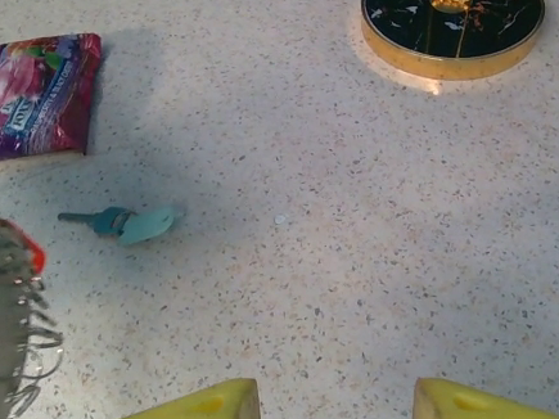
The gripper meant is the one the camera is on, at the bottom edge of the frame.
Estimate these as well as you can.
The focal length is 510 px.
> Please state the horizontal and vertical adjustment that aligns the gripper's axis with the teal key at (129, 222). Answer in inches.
5.6 inches to the left, 3.4 inches down
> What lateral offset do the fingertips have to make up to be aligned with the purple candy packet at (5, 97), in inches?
10.0 inches to the left
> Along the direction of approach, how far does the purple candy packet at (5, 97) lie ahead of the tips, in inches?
Approx. 12.6 inches
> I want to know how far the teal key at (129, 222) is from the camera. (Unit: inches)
Approx. 13.7 inches
